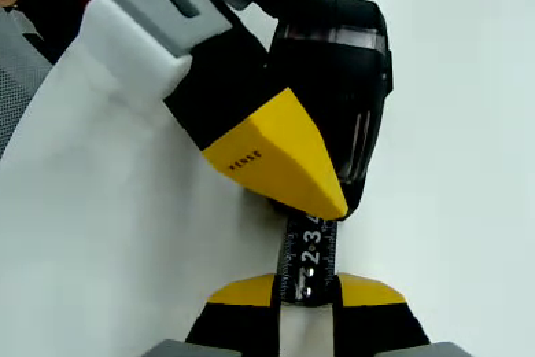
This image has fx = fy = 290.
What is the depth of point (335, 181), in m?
0.090
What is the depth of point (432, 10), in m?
0.253
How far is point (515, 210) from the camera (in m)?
0.141
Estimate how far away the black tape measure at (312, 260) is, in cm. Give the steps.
Real size ≈ 2.3 cm
Endpoints: (279, 256), (334, 264)
Size in pixels = √((334 - 279)² + (264 - 256)²) = 56 px
Distance = focal length · real size / size in pixels = 290 · 2.3 / 56 = 11.9 cm
